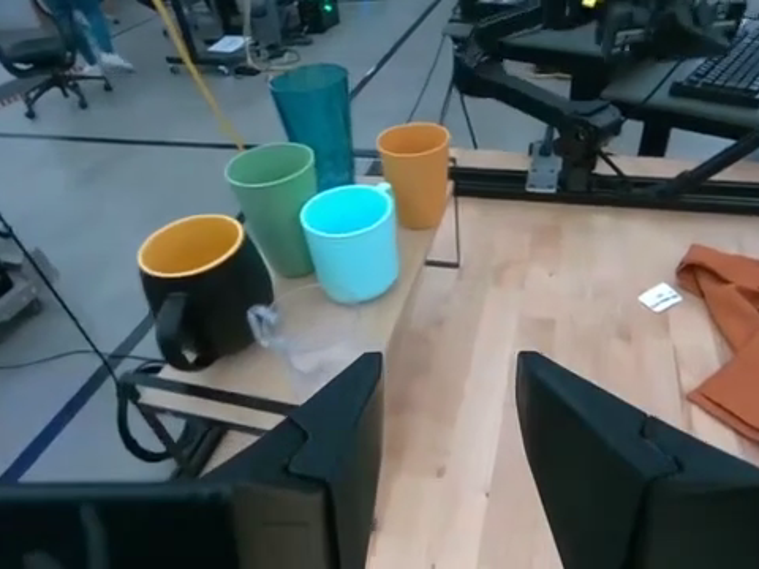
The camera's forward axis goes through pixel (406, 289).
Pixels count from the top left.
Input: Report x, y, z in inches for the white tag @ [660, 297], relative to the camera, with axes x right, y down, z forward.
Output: [13.3, 0.4, 26.7]
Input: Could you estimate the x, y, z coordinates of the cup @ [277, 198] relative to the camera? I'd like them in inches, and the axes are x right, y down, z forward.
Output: [-4.6, -3.3, 18.3]
